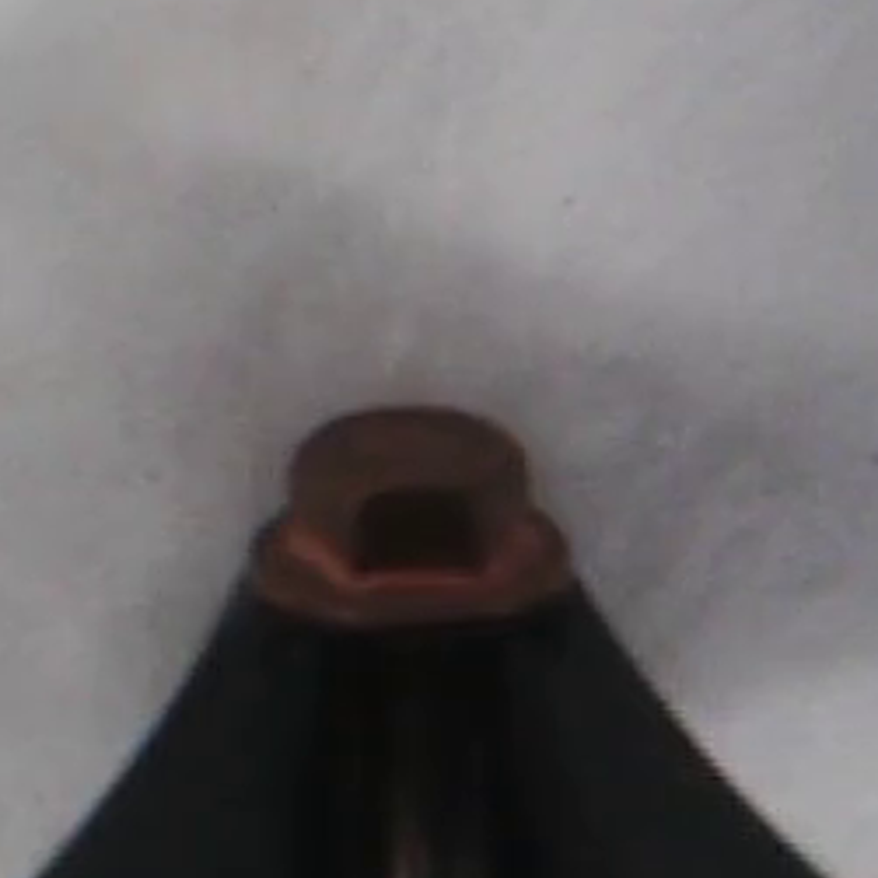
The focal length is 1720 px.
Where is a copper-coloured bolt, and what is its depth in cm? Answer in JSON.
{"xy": [411, 526], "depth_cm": 10.9}
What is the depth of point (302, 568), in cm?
10.9
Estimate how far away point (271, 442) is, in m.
0.121
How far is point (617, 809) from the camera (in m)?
0.083
